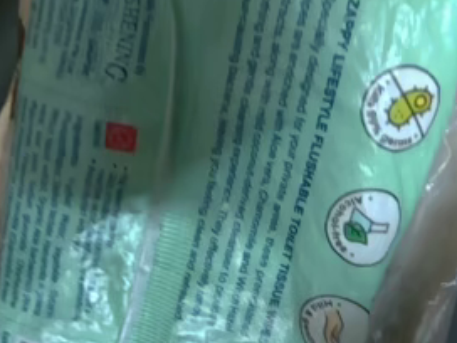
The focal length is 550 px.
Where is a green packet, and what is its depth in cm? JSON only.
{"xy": [252, 24], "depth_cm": 8.4}
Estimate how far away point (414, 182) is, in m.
0.086
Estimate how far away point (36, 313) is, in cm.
10.6
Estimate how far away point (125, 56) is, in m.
0.092
